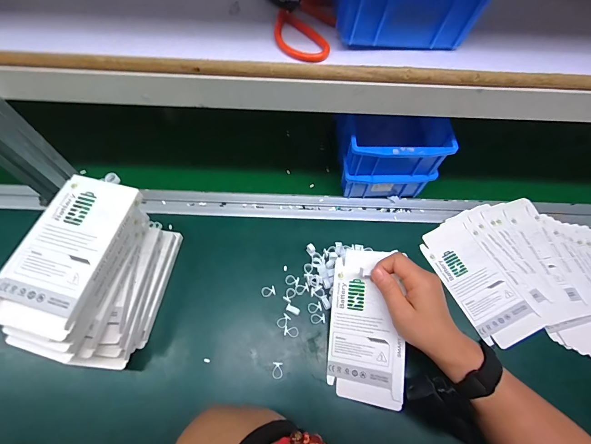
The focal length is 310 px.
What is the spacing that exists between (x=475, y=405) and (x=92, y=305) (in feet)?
1.330

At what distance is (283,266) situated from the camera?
44.1 centimetres

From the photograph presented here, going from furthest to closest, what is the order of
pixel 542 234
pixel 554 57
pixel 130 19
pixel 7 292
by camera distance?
pixel 130 19 → pixel 542 234 → pixel 554 57 → pixel 7 292

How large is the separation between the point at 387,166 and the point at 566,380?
0.355 m

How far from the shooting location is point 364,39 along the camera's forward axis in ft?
0.963

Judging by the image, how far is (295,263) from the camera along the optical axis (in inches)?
17.43

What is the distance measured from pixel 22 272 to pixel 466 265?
51.7 cm

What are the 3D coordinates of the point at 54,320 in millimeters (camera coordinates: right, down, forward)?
(-212, 87, 276)

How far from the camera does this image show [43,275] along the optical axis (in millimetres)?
288

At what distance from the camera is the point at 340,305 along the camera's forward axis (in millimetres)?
393

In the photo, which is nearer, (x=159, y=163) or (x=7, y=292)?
(x=7, y=292)

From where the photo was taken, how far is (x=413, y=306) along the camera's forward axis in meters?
0.335

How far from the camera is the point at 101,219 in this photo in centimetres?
31.4

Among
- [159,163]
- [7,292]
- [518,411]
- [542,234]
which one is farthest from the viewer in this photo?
[159,163]

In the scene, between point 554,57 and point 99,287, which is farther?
point 554,57

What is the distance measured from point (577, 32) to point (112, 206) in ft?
1.899

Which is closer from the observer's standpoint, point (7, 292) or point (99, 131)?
point (7, 292)

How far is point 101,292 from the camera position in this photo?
0.325 m

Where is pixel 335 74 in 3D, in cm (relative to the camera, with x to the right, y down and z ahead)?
(3.8, -14.2, 30.3)

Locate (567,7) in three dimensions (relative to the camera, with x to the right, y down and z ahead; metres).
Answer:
(0.329, -0.260, 0.381)

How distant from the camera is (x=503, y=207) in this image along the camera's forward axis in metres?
0.479

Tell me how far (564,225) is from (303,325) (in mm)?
417

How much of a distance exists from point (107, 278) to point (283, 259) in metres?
0.216
